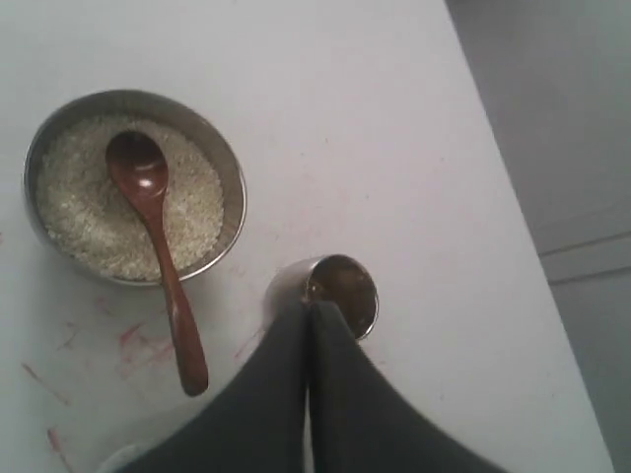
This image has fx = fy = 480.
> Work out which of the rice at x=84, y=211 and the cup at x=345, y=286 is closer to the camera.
the rice
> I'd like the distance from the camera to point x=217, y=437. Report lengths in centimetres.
about 6.4 cm
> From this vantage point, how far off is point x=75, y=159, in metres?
about 0.324 m
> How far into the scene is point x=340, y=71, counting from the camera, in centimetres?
about 57.6 cm
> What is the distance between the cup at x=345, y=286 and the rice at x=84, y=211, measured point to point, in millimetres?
about 206 mm
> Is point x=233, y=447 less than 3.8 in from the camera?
yes
